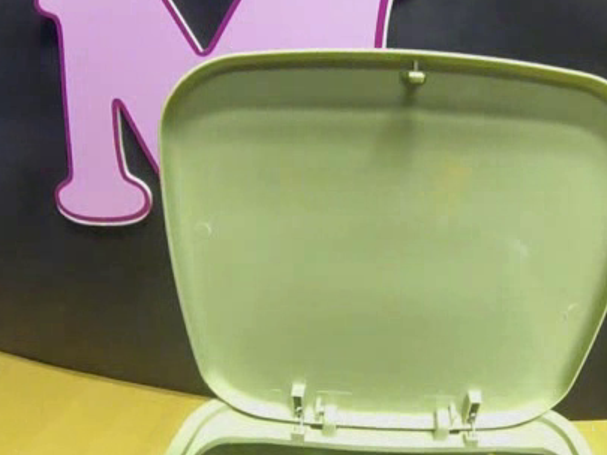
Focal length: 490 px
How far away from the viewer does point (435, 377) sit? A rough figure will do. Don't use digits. Twenty centimetres.
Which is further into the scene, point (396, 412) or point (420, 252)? Point (396, 412).
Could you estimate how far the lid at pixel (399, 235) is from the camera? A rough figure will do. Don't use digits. Eighteen centimetres.
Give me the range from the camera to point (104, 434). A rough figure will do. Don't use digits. Fifty-four centimetres.
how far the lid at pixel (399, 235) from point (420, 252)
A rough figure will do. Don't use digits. One centimetre.
